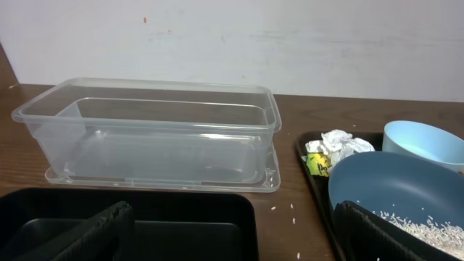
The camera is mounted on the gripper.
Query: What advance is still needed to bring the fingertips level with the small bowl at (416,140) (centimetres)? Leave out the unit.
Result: 28.5
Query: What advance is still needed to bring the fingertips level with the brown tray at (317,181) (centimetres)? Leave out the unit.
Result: 19.9
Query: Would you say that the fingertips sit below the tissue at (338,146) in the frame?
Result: yes
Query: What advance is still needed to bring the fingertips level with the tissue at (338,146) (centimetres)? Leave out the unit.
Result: 24.9
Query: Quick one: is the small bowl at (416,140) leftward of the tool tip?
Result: no
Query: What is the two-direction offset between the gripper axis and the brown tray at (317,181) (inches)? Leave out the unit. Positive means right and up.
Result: 4.7, -5.5
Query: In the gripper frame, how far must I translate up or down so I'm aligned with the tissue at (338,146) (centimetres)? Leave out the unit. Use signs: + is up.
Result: -11.1
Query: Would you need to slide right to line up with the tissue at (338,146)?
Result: yes
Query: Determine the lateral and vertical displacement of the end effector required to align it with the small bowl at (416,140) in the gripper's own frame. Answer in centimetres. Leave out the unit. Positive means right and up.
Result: 31.6, -11.9
